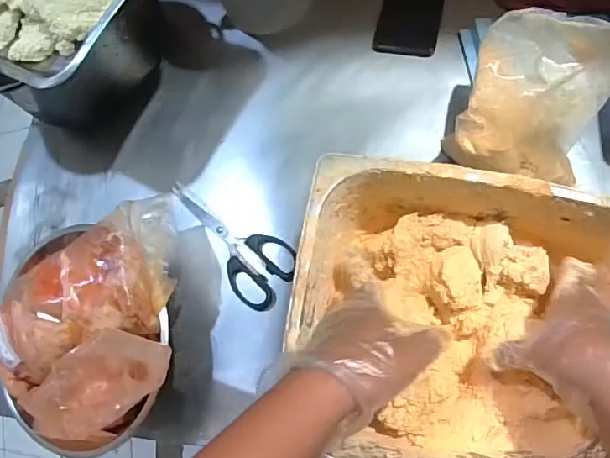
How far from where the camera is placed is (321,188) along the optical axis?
44.2 centimetres

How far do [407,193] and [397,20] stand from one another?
0.298 m

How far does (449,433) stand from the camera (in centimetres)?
44.4

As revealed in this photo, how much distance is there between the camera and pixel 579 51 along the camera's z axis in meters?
0.428

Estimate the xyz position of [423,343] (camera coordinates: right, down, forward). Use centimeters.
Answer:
(9.1, 8.8, 38.2)

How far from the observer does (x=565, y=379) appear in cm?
34.7

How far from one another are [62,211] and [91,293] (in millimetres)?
237

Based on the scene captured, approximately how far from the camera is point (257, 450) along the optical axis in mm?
303

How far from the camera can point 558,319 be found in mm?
367

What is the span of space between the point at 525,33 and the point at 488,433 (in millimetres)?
412

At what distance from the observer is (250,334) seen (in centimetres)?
56.5

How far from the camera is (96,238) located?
0.521 metres

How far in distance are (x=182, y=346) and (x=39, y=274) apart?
192 millimetres

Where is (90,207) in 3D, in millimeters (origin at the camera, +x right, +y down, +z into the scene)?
(-294, -41, 664)

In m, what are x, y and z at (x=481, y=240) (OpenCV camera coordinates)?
(0.163, 0.008, 0.460)

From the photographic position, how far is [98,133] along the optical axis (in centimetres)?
67.7
